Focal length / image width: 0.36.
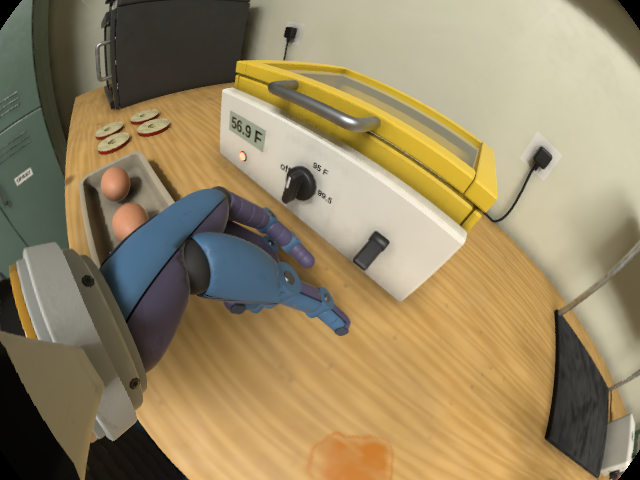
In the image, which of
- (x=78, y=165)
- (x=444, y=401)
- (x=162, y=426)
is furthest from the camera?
(x=78, y=165)

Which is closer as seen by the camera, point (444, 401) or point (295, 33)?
point (444, 401)

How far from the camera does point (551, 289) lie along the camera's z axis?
1.177ft

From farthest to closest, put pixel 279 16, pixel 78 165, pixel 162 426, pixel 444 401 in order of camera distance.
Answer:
1. pixel 279 16
2. pixel 78 165
3. pixel 444 401
4. pixel 162 426

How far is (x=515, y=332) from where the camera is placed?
0.818 feet

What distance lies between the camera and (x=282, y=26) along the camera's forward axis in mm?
511

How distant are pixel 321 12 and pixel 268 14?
23.7cm

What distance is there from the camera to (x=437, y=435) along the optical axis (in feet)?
0.48

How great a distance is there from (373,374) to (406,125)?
0.23 meters

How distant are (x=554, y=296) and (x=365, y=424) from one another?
1.890 feet

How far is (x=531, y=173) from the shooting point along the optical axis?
0.33 meters

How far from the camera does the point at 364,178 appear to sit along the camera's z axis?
192 mm

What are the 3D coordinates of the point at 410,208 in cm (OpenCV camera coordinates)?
(7.4, -2.6, 17.7)

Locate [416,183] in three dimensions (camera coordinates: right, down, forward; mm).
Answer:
(83, -48, 182)

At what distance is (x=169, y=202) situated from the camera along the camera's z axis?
0.21 meters

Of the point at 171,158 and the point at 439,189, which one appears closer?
the point at 439,189

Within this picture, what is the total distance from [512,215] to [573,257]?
218mm

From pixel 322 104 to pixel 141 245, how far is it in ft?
0.52

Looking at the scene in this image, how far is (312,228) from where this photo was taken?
0.27 meters

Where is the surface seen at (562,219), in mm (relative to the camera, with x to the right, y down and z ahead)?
(557, -47, 317)

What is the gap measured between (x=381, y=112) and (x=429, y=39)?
407 millimetres

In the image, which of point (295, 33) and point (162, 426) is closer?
point (162, 426)

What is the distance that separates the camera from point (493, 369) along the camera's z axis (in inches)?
8.01
